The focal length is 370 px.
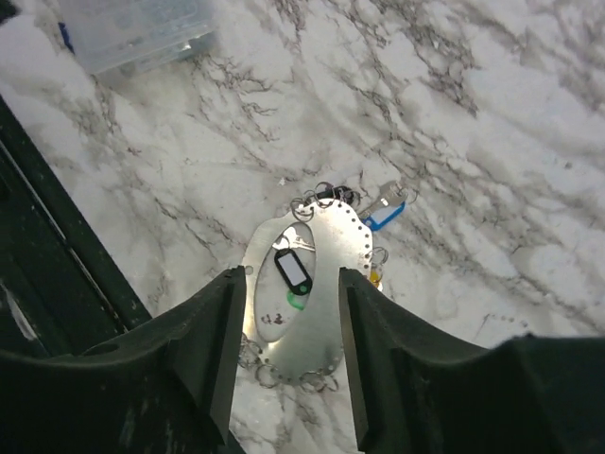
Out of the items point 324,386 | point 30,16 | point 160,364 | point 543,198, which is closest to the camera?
point 160,364

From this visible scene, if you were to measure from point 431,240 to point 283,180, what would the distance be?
0.514 ft

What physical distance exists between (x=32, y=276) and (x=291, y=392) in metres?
0.27

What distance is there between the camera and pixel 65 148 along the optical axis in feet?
1.22

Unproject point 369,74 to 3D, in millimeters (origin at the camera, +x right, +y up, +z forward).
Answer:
(67, 163, 388)

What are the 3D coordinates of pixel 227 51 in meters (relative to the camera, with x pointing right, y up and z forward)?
(-0.083, 0.189, 0.391)

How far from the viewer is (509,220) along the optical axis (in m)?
0.36

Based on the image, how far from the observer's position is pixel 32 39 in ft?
1.29

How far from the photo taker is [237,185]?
0.37 m

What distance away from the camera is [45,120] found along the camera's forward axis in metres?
0.38

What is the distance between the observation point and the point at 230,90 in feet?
1.26

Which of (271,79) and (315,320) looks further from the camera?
(271,79)

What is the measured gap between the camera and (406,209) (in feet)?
1.20

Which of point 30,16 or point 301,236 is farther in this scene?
point 30,16

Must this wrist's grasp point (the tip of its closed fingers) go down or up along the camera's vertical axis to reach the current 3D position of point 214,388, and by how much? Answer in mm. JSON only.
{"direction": "down", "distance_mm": 24}

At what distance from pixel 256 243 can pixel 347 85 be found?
0.620 ft

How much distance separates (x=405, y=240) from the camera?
0.36 meters

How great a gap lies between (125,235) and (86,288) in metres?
0.06

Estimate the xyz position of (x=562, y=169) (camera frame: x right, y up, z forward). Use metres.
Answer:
(0.262, 0.061, 0.372)

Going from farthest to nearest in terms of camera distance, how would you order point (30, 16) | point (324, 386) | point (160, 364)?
point (30, 16), point (324, 386), point (160, 364)

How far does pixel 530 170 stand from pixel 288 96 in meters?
0.26

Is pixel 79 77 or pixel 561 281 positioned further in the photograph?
pixel 79 77

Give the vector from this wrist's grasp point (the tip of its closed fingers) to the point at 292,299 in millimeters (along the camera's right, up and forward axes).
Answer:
(-6, -46, 201)

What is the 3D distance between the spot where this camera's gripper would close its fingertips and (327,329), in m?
0.21

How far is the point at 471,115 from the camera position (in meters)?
0.38

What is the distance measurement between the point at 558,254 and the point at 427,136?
0.17 m

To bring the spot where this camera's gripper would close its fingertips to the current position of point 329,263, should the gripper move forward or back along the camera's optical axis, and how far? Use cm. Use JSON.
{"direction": "forward", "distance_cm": 20.6}
